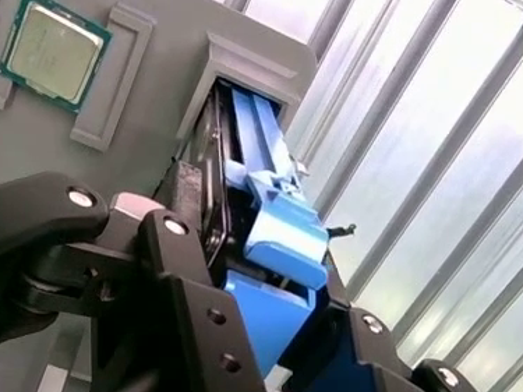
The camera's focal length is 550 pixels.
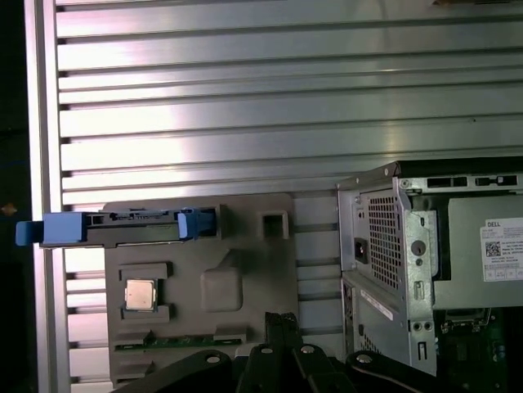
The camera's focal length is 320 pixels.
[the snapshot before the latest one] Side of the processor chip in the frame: left.
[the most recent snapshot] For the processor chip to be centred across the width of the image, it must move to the right.
